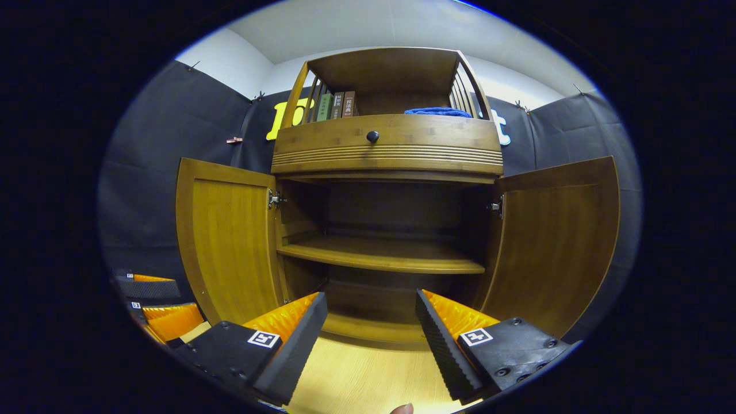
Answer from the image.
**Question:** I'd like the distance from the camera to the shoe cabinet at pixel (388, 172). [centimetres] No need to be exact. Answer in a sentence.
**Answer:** The distance from the camera to the shoe cabinet at pixel (388, 172) is 35 cm.

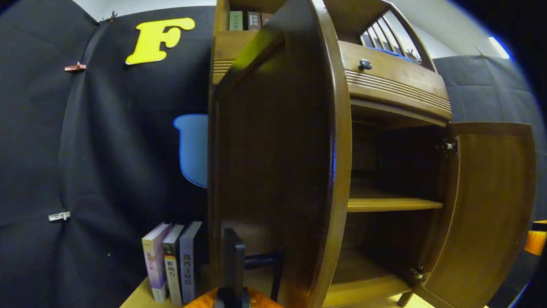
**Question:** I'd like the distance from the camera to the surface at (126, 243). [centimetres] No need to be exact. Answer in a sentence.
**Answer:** The distance from the camera to the surface at (126, 243) is 64 cm.

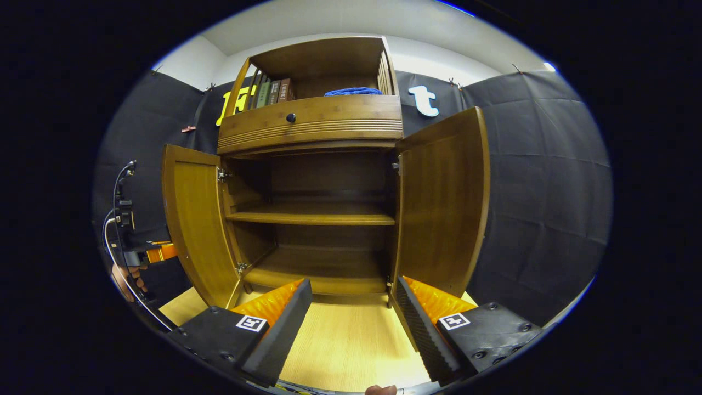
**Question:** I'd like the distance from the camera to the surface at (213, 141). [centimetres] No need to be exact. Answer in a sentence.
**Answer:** The distance from the camera to the surface at (213, 141) is 73 cm.

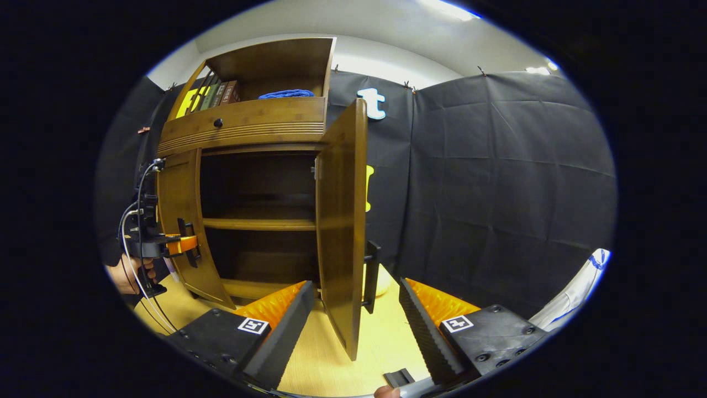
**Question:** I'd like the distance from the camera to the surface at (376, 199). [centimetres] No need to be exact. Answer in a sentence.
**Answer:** The distance from the camera to the surface at (376, 199) is 107 cm.

